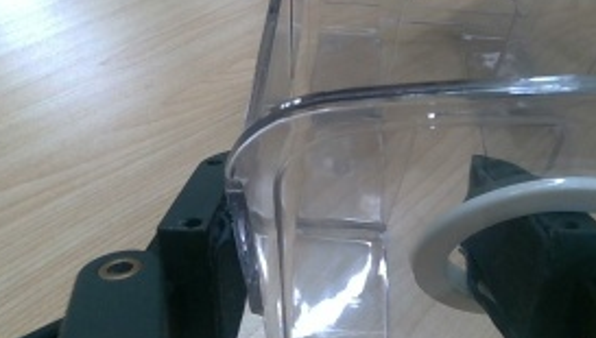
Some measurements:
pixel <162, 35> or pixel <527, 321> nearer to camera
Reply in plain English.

The nearer one is pixel <527, 321>.

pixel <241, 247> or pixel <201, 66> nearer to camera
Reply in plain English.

The nearer one is pixel <241, 247>.

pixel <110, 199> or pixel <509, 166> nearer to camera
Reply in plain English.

The nearer one is pixel <509, 166>.

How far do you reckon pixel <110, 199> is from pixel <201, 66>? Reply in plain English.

About 4.1 inches apart.

